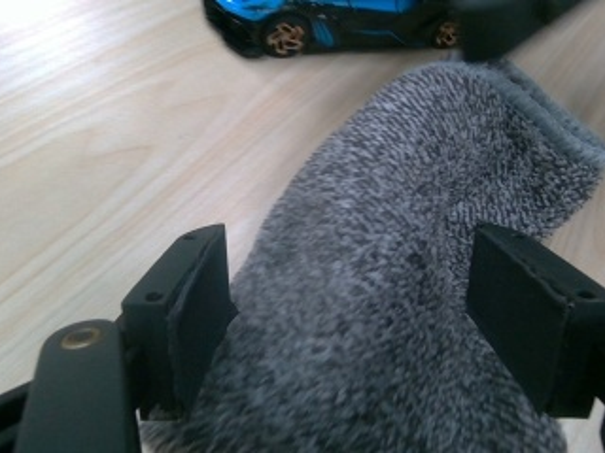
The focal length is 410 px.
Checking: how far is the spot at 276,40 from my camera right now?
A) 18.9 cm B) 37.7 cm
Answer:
A
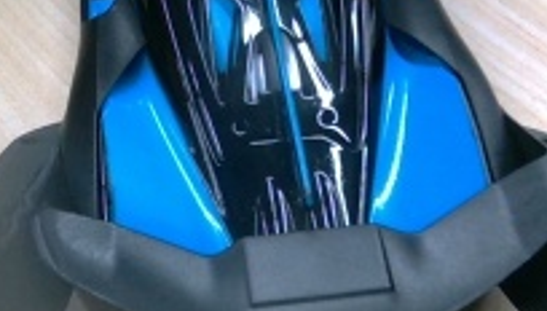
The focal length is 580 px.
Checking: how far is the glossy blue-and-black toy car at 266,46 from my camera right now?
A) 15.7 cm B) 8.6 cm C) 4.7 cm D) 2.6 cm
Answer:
B
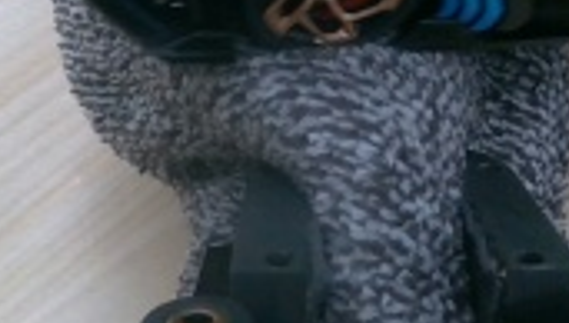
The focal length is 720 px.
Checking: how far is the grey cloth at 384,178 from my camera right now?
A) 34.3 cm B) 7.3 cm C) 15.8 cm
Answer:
B
